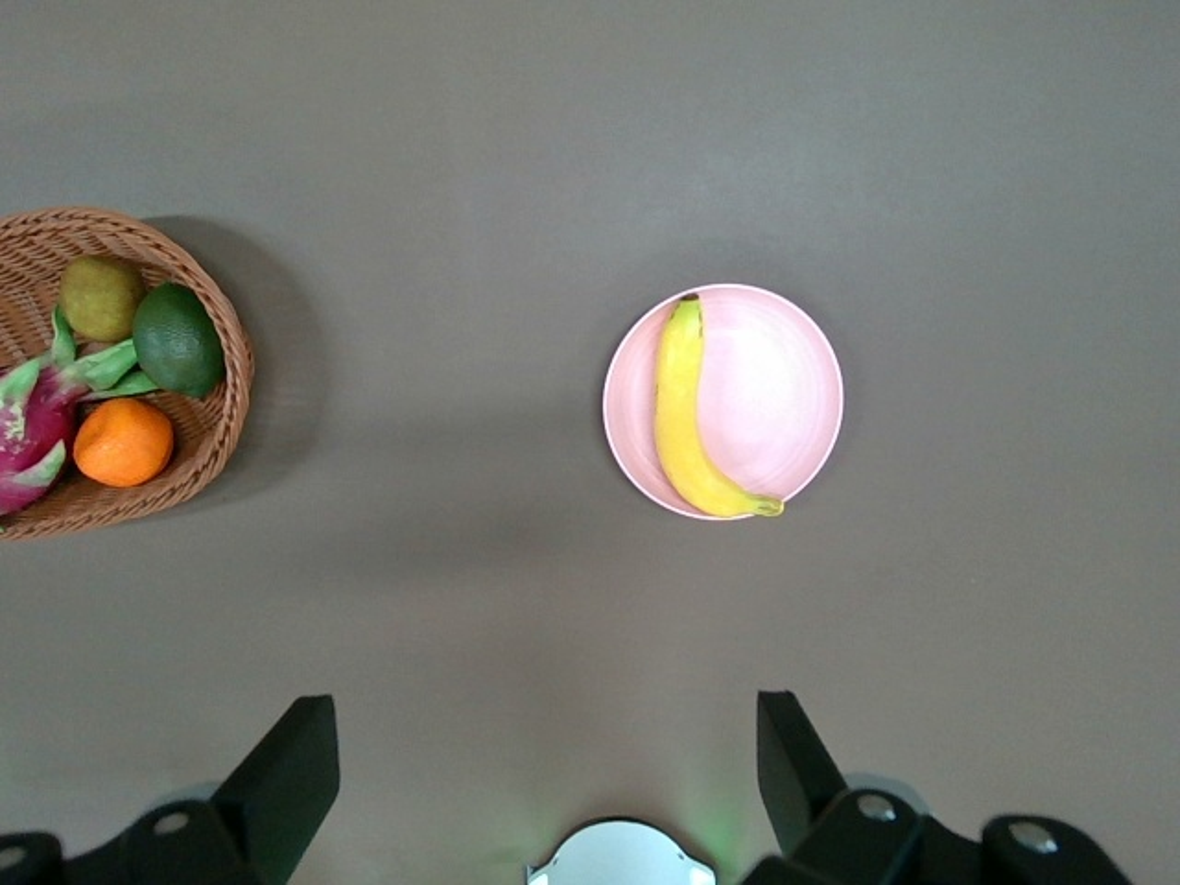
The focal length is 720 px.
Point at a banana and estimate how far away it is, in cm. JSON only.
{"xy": [686, 461], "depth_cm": 59.1}
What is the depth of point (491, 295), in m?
0.60
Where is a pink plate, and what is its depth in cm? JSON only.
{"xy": [771, 388], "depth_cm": 60.5}
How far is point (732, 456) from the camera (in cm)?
61.9
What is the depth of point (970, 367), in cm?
59.8
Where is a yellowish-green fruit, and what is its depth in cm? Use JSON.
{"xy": [100, 294], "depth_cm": 55.8}
